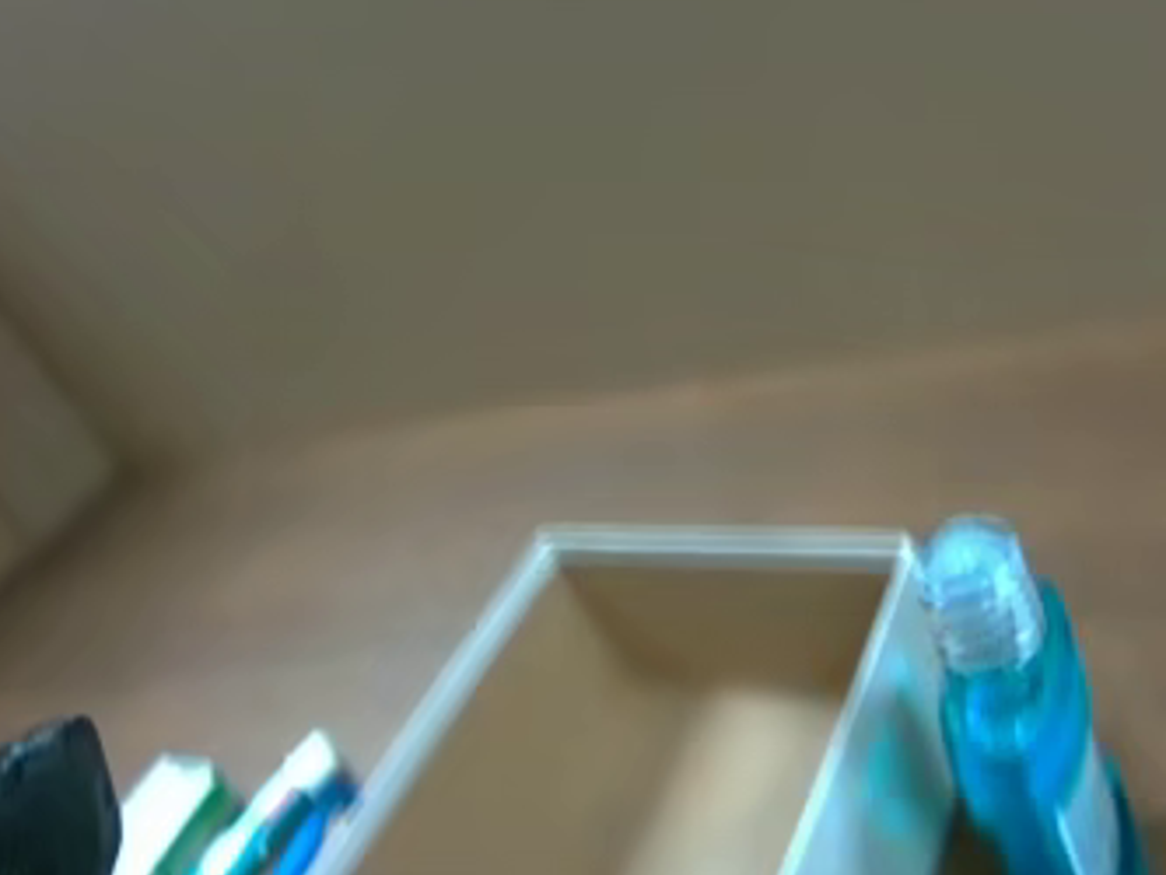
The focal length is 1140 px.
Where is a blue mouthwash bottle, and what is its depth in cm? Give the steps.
Position in the image: (1038, 782)
Edge pixels: (959, 779), (1095, 735)
Span in the image = √((1095 - 959)² + (779 - 735)²) = 143 px
Actual span ≈ 4.2 cm
Distance = focal length × actual span / span in the image = 1140 × 4.2 / 143 = 33.5 cm
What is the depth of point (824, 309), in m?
0.735
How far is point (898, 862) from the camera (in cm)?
40.5
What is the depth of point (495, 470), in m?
0.805
